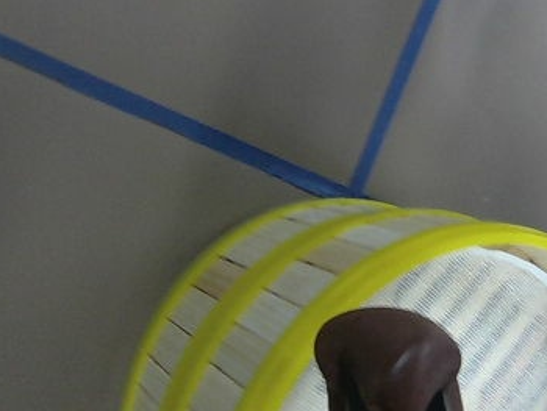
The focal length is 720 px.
(1) What's the camera's distance to the spot at pixel column 364, row 391?
Solution: 0.146 m
(2) Can you tell how far the spot at pixel column 222, row 271 is from the camera?
Solution: 0.334 m
(3) please estimate depth for the brown bun at column 383, row 364
Solution: 0.148 m
(4) What distance is the spot at pixel column 103, row 30 from the camera at?
Solution: 0.332 m
(5) In three-dimensional space, how far apart are the brown bun at column 383, row 364 and the spot at pixel column 146, row 0?
Solution: 0.243 m
(6) what's the real distance the spot at pixel column 222, row 271 to the spot at pixel column 291, row 55
Solution: 0.117 m
(7) Compute the depth of the spot at pixel column 291, row 55 in camera coordinates.
Solution: 0.370 m
(8) What's the depth to the spot at pixel column 222, row 80?
Solution: 0.356 m
